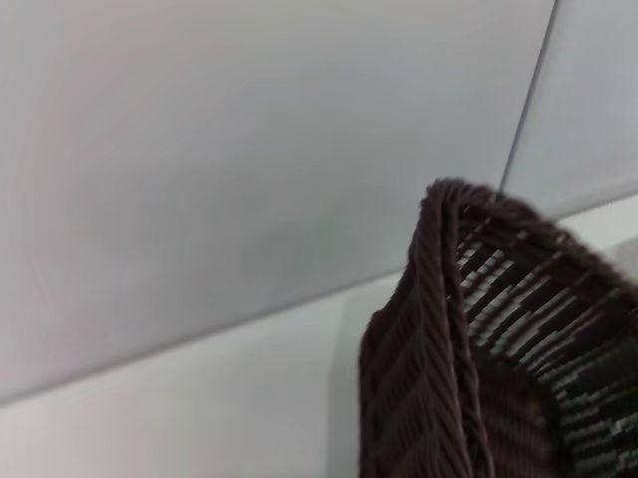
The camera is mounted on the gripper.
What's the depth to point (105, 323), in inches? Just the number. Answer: 16.5
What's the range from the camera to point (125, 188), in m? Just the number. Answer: 0.356
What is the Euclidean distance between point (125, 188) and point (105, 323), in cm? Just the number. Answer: 11.2
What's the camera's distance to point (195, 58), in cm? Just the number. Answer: 32.2
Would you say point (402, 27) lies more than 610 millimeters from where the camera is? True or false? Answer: False.
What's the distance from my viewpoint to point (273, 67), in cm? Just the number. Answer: 34.6
